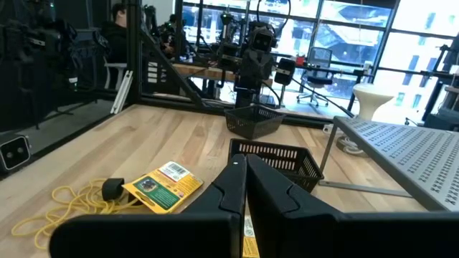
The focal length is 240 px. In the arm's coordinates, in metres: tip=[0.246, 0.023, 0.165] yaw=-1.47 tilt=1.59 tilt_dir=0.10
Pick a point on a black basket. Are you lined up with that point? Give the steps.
Black basket: at (290, 158)
Spot straight below the gripper: below the image
Error right in the image ≈ 0.129 m
Error up in the image ≈ 0.325 m
Image right, in the arm's axes = (cos(yaw), sin(yaw)) = (cos(-1.47), sin(-1.47)) = (0.101, -0.995)
Image up, in the arm's axes = (-sin(yaw), cos(yaw)) = (0.995, 0.101)
Move = error right × image right + error up × image up = 0.129 × (0.101, -0.995) + 0.325 × (0.995, 0.101) = (0.336, -0.096) m
Goal = tip + move = (0.246, 0.023) + (0.336, -0.096) = (0.582, -0.073) m
Distance to move = √(0.336² + (-0.096)²) = 0.349 m
Lined up (within 0.02 m)? 0.349 ≥ 0.02, so no
